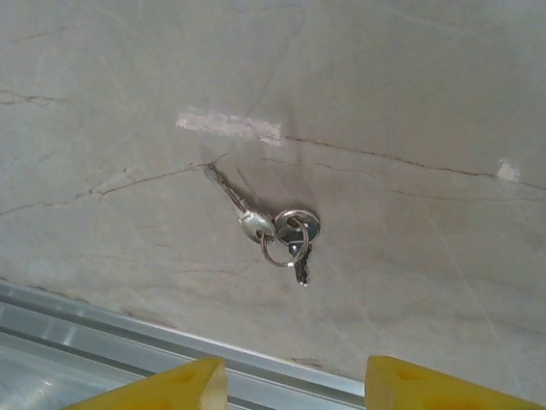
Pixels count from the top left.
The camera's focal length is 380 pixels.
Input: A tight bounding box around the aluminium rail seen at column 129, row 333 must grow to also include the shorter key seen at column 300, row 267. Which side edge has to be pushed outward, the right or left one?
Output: right
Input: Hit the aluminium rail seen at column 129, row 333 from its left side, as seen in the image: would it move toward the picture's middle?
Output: yes
